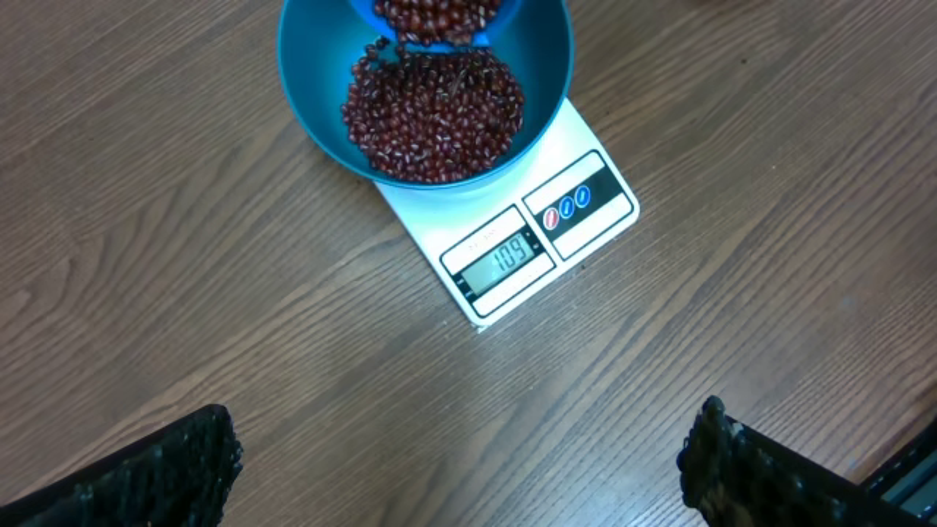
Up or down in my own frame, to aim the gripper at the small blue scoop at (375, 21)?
up
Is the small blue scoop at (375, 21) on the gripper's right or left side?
left
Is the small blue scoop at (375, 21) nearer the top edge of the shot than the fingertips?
yes
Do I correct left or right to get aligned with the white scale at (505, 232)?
right
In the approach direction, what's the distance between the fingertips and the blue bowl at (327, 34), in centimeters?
26.7 centimeters
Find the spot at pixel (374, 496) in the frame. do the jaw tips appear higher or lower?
higher
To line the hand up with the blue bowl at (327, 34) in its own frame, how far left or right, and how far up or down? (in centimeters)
9.2 centimeters to the left and 7.1 centimeters up
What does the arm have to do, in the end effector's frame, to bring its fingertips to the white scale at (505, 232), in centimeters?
2.5 centimeters to the right, 5.9 centimeters down and 25.0 centimeters forward
